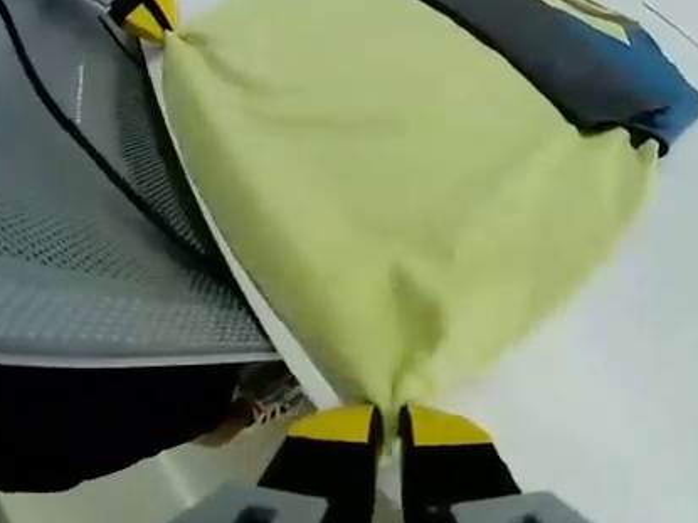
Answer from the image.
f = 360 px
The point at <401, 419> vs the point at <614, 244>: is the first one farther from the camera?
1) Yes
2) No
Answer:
2
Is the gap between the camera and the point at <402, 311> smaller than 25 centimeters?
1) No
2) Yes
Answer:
2
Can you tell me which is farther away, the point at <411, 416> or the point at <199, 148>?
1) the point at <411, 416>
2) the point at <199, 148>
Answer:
2
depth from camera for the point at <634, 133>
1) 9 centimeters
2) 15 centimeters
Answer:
2
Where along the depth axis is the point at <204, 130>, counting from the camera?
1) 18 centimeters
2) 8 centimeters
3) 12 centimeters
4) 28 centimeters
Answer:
1
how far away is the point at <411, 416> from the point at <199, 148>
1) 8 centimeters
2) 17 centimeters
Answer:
2
